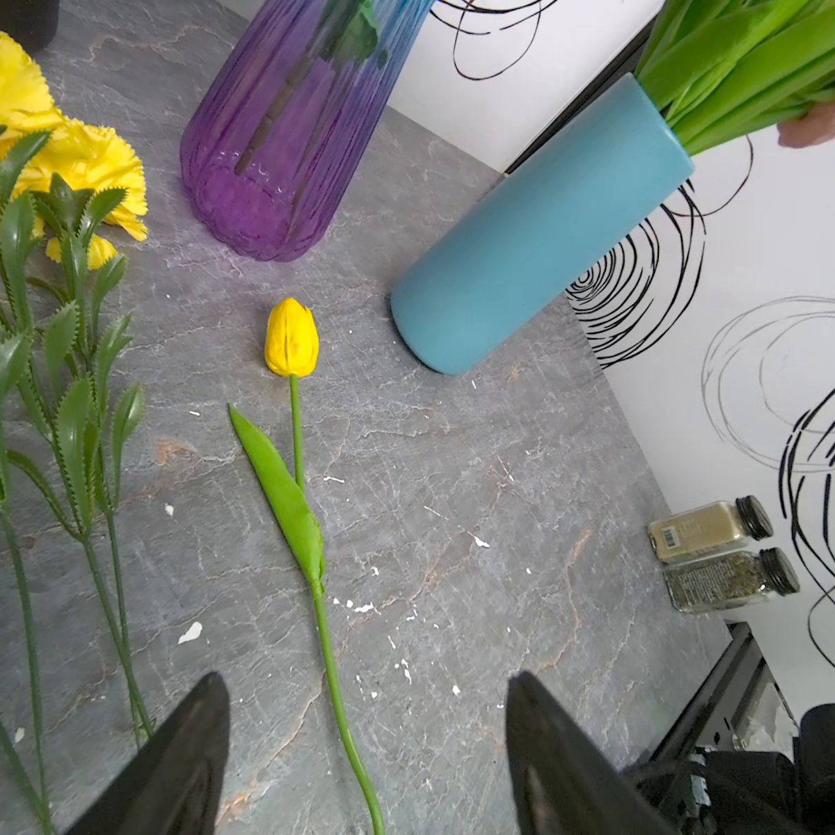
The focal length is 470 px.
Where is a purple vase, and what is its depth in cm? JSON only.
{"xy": [289, 111], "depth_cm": 26.2}
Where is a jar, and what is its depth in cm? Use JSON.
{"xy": [720, 526], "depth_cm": 48.9}
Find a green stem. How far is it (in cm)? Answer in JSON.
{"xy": [316, 593], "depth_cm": 24.6}
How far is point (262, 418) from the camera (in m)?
0.282
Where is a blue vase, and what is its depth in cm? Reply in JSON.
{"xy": [563, 210], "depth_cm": 30.2}
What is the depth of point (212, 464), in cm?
25.1
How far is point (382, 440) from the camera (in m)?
0.338
